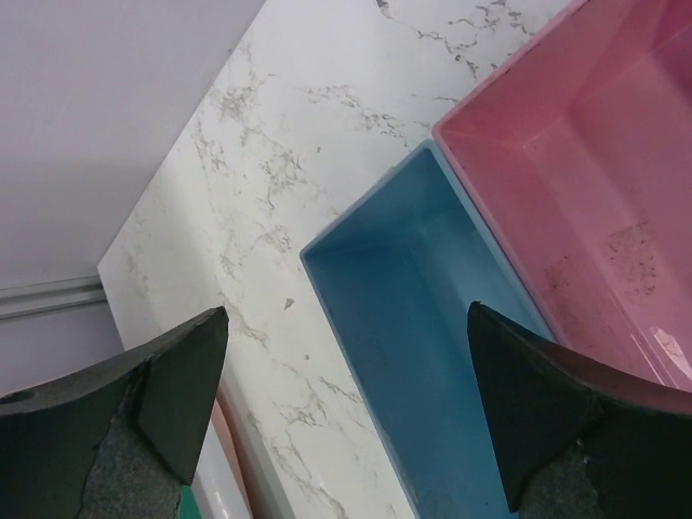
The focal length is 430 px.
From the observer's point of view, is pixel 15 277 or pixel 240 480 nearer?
pixel 240 480

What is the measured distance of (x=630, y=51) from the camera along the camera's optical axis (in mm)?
139

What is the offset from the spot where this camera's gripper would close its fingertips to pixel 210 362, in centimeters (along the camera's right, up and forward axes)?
(-4.2, -1.2, -2.0)

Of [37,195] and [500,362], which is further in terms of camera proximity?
[37,195]

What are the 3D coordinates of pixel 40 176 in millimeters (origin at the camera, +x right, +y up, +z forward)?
(-241, 65, 324)

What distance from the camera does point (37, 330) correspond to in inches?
18.41

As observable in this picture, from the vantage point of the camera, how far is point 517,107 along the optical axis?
5.69 inches

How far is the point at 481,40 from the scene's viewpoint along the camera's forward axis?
184 millimetres

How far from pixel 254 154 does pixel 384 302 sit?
0.529ft

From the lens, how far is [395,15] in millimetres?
209

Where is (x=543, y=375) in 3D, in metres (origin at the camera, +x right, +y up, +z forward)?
(0.041, -0.025, 0.091)

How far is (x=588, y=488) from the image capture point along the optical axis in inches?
2.92

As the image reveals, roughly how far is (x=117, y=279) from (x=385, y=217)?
1.309 feet

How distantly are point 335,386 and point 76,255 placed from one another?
0.356 metres

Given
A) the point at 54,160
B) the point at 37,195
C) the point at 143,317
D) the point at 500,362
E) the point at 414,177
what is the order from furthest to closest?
1. the point at 143,317
2. the point at 37,195
3. the point at 54,160
4. the point at 414,177
5. the point at 500,362

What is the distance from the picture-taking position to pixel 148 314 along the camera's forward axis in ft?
1.404

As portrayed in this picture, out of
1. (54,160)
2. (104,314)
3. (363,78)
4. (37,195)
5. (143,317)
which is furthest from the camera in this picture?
(104,314)

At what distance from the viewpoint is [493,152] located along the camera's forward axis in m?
0.150

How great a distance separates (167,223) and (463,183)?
0.322 metres

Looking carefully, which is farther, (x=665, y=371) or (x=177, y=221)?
(x=177, y=221)

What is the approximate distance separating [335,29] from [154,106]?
15.5 centimetres

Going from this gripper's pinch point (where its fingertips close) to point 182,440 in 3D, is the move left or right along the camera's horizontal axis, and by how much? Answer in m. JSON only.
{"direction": "left", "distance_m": 0.042}

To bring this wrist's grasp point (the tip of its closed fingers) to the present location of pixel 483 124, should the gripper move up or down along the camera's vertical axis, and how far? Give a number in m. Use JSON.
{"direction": "up", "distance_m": 0.065}

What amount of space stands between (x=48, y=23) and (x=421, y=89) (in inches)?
7.86

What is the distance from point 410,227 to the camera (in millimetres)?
200

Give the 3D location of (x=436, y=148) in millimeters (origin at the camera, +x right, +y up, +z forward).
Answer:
(26, 35, 132)

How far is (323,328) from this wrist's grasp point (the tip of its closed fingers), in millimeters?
124
